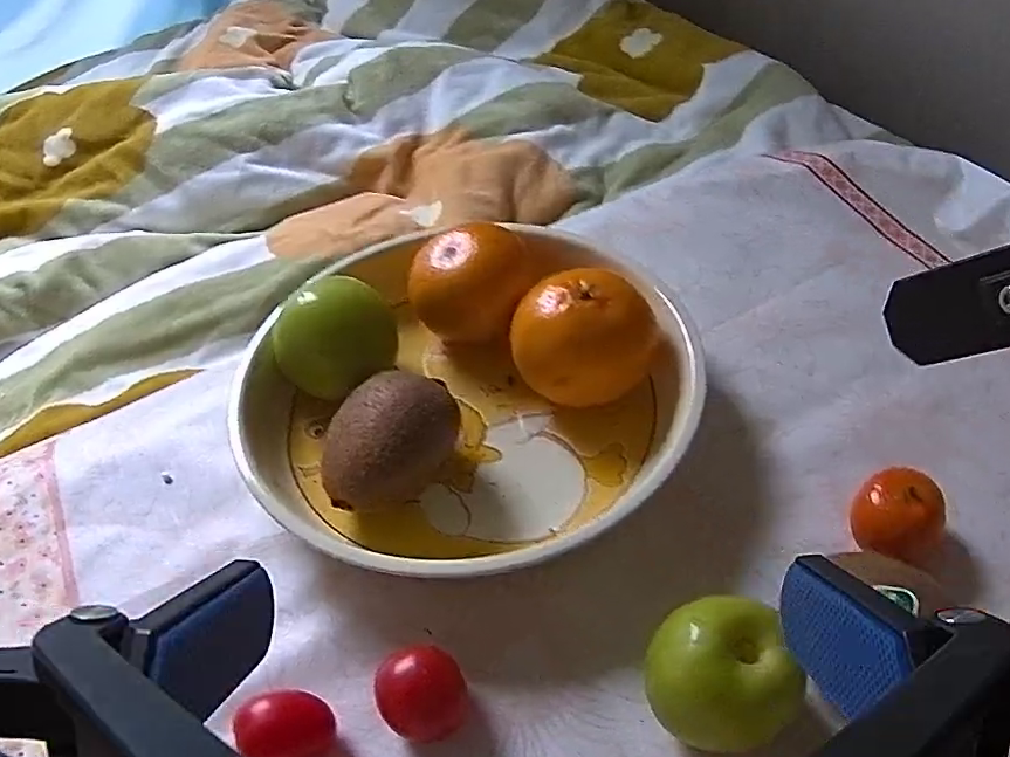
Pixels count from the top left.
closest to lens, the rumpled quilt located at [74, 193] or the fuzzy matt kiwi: The fuzzy matt kiwi
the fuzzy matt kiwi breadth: 6cm
